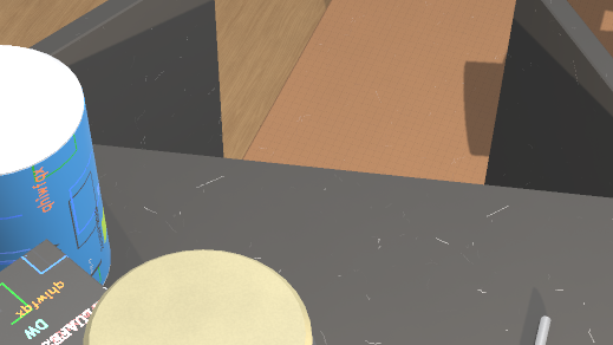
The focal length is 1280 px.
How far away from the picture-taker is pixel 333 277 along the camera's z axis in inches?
23.54

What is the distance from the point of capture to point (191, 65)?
2.624 feet

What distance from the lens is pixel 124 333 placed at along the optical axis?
0.391 metres

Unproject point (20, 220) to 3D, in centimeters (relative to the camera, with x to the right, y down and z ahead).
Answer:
(-11.5, 1.9, 51.9)

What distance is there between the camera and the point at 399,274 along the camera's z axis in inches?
23.59

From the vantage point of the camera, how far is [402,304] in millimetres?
588

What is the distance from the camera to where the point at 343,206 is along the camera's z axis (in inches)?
24.71

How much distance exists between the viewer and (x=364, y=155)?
1.330 meters

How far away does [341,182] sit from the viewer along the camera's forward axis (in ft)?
2.093

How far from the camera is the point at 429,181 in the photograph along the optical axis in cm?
63.9
